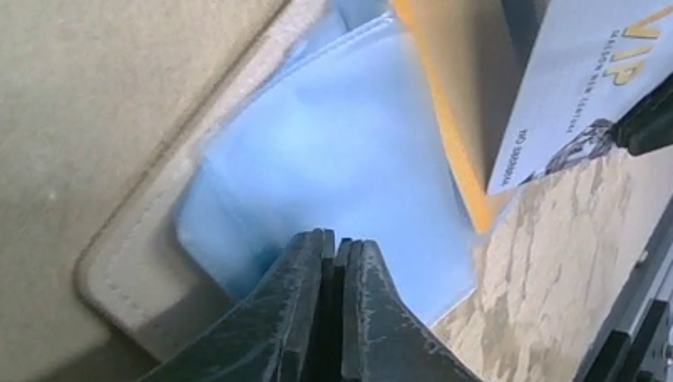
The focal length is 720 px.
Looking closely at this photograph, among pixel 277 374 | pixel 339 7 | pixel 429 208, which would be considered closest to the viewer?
pixel 277 374

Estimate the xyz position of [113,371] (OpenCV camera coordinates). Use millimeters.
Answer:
(-37, 30, 126)

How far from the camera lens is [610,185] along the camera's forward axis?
381 mm

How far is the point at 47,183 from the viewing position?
0.110 meters

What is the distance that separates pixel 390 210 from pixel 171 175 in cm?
6.1

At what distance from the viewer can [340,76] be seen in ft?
0.498

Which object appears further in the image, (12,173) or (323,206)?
(323,206)

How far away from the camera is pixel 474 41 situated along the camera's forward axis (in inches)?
6.95

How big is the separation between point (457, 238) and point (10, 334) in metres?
0.118

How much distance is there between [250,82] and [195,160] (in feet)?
0.062

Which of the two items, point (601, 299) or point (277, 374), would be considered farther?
point (601, 299)

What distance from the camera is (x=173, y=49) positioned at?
126mm

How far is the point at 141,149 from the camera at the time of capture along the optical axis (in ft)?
0.406

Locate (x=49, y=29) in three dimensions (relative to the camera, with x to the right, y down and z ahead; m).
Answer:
(-0.042, -0.024, 0.106)

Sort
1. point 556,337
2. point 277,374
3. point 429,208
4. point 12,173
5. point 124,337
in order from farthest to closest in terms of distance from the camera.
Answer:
point 556,337, point 429,208, point 124,337, point 12,173, point 277,374

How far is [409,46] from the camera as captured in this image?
0.161 metres

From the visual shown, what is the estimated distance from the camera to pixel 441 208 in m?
0.187

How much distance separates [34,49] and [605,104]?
0.140 metres

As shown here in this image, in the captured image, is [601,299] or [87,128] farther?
[601,299]

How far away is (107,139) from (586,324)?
31.8 cm

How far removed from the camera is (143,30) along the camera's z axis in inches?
4.71

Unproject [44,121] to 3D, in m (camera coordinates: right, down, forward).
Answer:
(-0.043, -0.010, 0.108)

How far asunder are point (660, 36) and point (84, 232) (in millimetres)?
135
